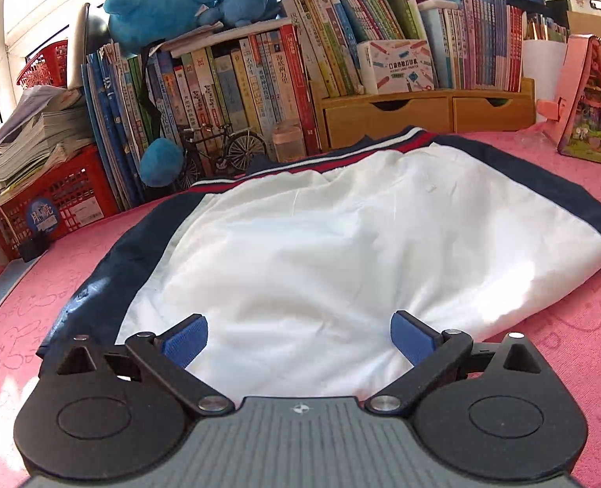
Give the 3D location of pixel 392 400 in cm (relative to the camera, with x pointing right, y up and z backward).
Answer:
(2.2, -3.7, -6.0)

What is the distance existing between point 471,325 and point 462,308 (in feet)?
0.049

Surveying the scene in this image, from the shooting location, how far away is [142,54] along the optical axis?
1.128 ft

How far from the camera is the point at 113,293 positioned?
0.188m

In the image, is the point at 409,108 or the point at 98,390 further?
the point at 409,108

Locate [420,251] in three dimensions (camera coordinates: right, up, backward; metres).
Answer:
(0.075, -0.004, -0.173)

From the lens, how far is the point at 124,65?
33.8cm

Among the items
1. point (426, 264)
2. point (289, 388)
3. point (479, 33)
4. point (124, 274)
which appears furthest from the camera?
point (479, 33)

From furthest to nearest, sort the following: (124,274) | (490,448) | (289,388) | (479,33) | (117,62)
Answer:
(479,33) > (117,62) > (124,274) > (289,388) > (490,448)

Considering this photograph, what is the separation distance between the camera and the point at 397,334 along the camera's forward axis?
0.129m

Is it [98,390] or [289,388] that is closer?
[98,390]

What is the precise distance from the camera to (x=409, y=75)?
40.5 centimetres

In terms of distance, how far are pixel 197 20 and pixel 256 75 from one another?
0.485ft

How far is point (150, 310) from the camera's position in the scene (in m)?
0.182

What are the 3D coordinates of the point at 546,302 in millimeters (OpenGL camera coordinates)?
(158, -37, -135)

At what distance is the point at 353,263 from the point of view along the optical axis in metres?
0.167

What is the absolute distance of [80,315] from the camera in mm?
157

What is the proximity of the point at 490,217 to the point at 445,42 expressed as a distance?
42.1 cm

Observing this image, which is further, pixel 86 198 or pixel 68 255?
pixel 86 198

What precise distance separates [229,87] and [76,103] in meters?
0.277

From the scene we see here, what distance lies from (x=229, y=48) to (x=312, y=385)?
0.488 m

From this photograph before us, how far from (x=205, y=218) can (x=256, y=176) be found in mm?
100

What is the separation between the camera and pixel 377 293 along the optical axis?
0.157m
